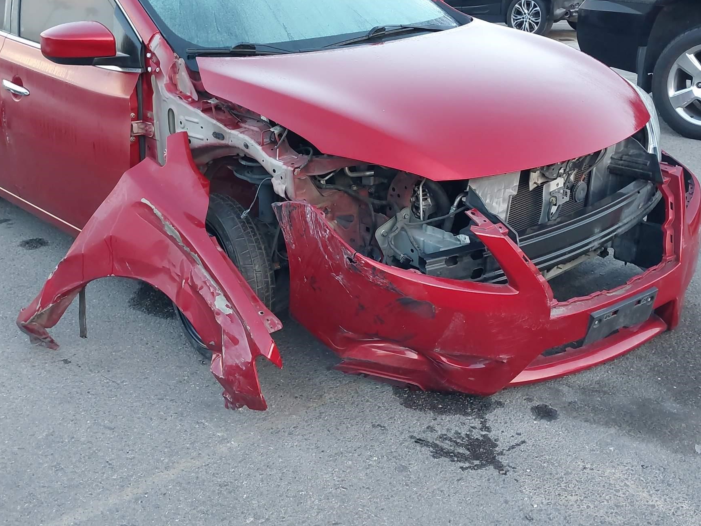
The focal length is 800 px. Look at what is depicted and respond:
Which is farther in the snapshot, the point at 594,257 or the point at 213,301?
the point at 594,257

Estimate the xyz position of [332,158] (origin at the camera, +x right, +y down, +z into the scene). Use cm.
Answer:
(-6, -36, 276)

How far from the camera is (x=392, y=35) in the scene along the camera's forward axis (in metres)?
3.55

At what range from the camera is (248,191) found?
124 inches

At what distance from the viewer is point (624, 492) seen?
8.36 feet

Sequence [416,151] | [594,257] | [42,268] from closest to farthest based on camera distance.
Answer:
[416,151] < [594,257] < [42,268]

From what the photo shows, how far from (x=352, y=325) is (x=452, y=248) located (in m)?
0.44

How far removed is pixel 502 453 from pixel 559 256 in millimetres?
743

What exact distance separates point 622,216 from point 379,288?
1.17 metres

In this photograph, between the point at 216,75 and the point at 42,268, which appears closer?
the point at 216,75

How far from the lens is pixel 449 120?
2.74 metres

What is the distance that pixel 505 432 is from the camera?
9.34 ft

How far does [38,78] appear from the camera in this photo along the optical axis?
366 cm

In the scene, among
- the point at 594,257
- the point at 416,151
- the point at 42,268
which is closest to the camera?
the point at 416,151

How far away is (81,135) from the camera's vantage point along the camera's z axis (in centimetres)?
347

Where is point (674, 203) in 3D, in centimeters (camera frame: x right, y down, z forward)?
(131, -24, 326)

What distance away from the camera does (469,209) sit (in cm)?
271

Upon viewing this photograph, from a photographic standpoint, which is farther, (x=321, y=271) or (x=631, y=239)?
(x=631, y=239)

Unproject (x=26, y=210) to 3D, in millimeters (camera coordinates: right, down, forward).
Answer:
(-1796, -289, 4358)

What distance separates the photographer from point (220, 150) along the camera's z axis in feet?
9.73

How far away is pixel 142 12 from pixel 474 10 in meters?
9.91

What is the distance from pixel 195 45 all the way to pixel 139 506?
69.7 inches

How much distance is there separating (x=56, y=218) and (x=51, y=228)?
988mm
